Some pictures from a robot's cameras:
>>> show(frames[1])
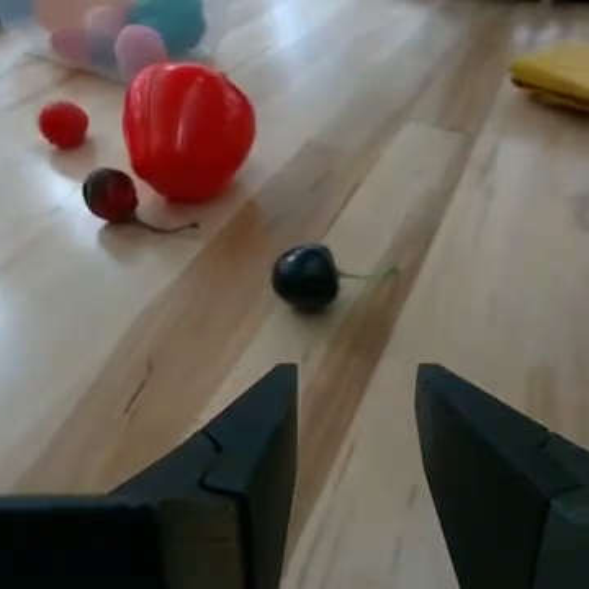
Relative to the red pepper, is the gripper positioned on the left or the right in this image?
right
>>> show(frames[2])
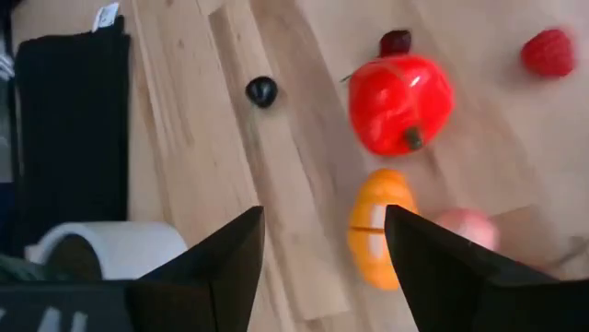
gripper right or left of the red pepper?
left
